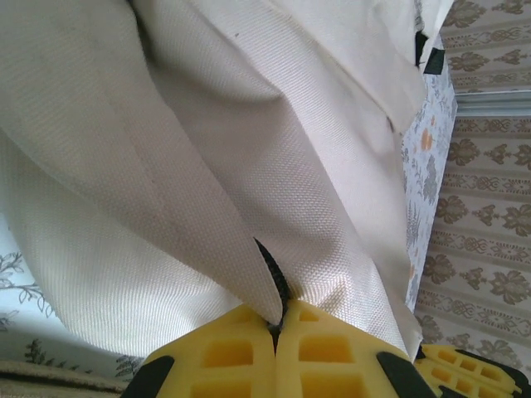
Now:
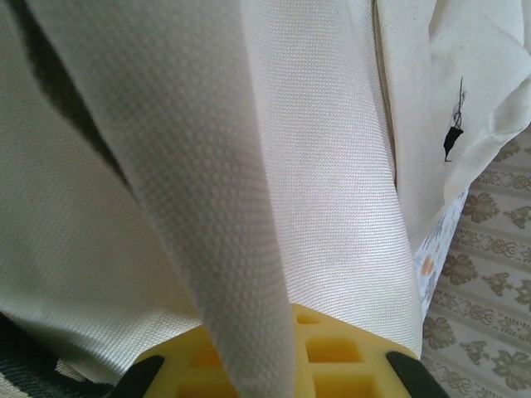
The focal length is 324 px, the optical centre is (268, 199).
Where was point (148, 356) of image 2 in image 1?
on the gripper
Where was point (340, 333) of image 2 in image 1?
on the gripper
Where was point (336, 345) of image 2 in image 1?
on the gripper
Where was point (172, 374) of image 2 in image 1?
on the gripper
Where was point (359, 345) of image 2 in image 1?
on the gripper
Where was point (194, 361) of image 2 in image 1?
on the gripper
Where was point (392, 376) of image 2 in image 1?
on the gripper
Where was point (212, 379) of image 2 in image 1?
on the gripper
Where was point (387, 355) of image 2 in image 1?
on the gripper
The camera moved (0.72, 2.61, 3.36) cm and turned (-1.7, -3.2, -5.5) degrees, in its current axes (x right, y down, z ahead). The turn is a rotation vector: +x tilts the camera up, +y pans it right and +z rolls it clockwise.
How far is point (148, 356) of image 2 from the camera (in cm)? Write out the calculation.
In image 1: it moves with the camera, so can't triangulate
Depth by eye ≈ 6.4 cm
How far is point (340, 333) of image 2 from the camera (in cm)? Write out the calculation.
In image 1: it moves with the camera, so can't triangulate
Depth by eye ≈ 7.2 cm
